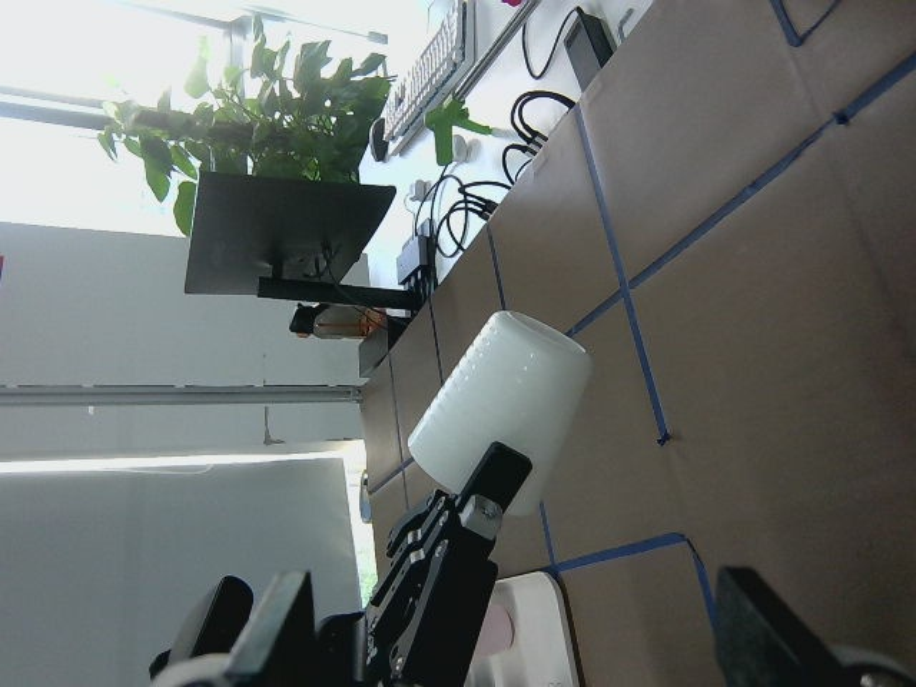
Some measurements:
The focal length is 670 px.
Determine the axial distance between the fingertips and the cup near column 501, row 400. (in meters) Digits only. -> 0.158
